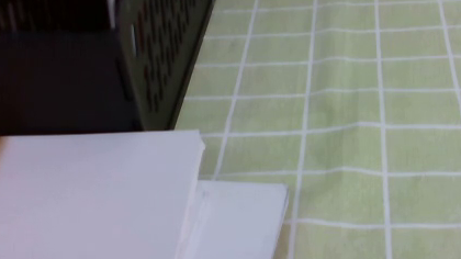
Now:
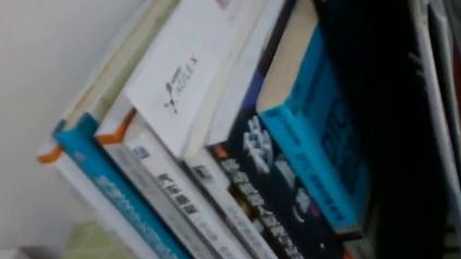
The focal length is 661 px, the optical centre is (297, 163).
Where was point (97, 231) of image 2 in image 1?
out of view
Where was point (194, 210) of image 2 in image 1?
out of view
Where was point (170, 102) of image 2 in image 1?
out of view
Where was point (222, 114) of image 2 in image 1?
out of view
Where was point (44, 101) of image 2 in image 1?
out of view
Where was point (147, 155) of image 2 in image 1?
out of view
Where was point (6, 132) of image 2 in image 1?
out of view
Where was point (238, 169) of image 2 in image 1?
out of view
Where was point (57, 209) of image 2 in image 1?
out of view
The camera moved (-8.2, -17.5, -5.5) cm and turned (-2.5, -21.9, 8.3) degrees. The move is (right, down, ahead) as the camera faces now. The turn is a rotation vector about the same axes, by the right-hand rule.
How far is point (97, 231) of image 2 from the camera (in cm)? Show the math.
Same point in image 1: out of view, so can't triangulate
Estimated depth ≈ 81.4 cm
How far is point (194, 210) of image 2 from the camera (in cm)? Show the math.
Same point in image 1: out of view, so can't triangulate
Estimated depth ≈ 39.2 cm
